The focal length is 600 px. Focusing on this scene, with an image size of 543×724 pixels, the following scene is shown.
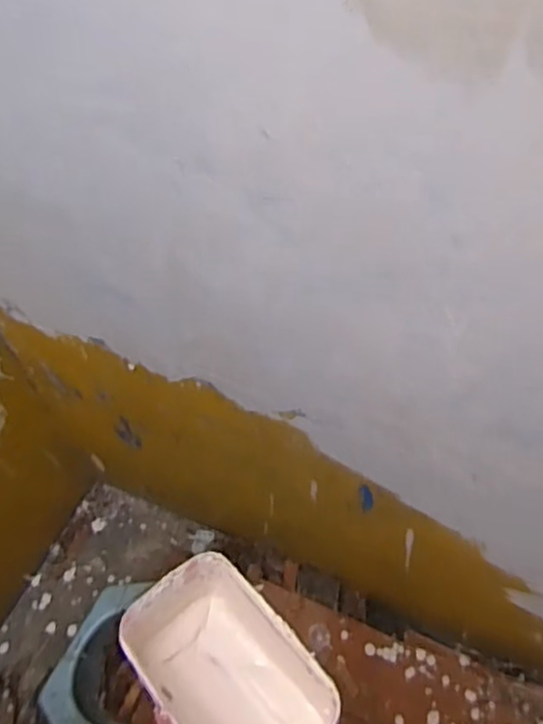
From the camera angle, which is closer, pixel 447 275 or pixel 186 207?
pixel 447 275

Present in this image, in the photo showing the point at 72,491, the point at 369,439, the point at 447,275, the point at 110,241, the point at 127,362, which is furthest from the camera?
the point at 72,491

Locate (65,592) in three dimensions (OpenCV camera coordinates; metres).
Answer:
(-0.470, 0.525, 1.541)

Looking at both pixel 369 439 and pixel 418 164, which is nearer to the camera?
pixel 418 164

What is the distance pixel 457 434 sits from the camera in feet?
2.484

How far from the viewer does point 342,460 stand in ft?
3.115

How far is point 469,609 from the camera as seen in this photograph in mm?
1329

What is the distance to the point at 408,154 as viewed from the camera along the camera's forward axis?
0.458 metres

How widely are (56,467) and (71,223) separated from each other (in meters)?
0.863

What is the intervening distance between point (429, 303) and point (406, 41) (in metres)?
0.268

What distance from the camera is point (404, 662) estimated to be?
1.393 meters

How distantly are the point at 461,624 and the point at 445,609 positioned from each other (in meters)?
0.047

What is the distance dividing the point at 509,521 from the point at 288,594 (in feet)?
2.292

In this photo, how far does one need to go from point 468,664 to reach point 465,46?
1.418 metres

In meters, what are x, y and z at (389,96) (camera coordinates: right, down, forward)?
(0.089, -0.200, 0.425)

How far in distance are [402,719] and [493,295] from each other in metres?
1.150

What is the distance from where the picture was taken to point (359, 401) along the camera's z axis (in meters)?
0.796

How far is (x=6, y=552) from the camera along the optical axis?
57.41 inches

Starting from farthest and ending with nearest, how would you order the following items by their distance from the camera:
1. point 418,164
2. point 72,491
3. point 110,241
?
point 72,491 → point 110,241 → point 418,164

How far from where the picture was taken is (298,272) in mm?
654

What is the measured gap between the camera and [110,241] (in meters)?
0.775

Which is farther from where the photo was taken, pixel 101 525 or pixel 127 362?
pixel 101 525

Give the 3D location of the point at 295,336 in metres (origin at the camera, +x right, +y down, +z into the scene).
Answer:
(0.033, -0.034, 0.757)
